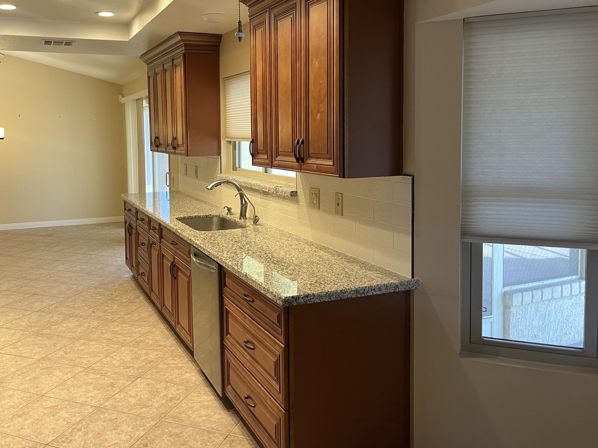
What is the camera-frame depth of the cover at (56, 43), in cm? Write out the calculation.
Edge pixels: (41, 42), (74, 43)
True size across the line of sight ≈ 30.2 cm
Size in the image = √((74 − 41)² + (43 − 42)²) = 33 px
Focal length ≈ 550 px
Depth = focal length × true size ÷ size in the image = 550 × 30.2 ÷ 33 = 503.3 cm
